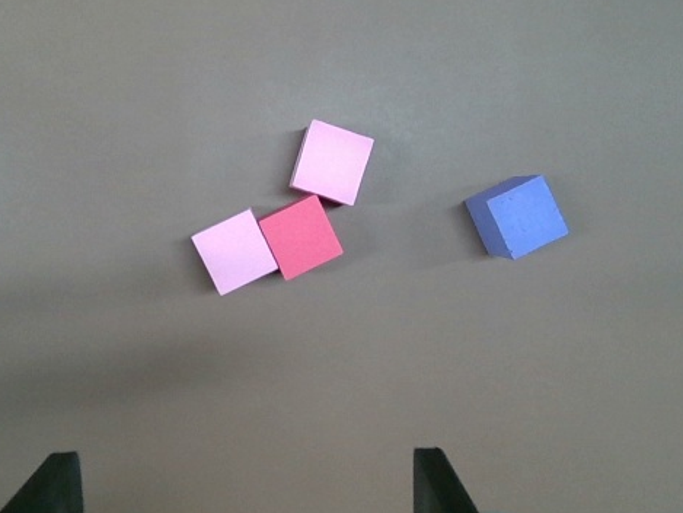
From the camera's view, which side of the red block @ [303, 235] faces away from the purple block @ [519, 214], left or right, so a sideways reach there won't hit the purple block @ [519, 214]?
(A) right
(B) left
B
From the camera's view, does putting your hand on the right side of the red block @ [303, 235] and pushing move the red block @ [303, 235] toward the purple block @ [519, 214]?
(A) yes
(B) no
B
